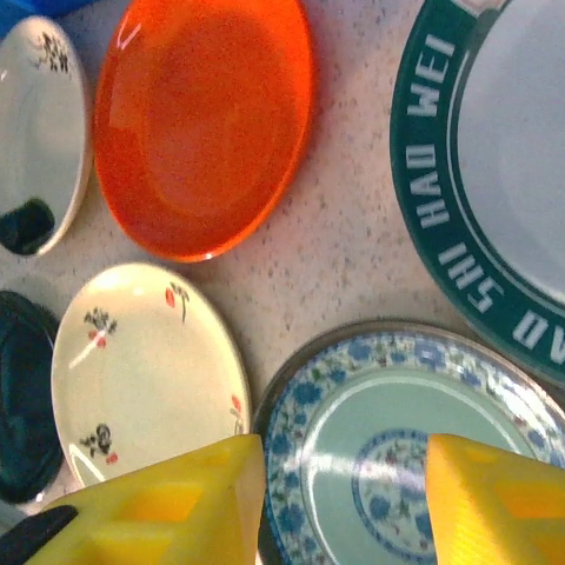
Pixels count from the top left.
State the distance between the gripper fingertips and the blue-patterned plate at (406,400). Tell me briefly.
Something like 10.0 cm.
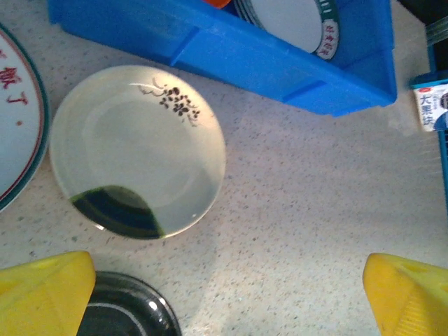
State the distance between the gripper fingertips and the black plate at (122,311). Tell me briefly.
Something like 15.8 cm.
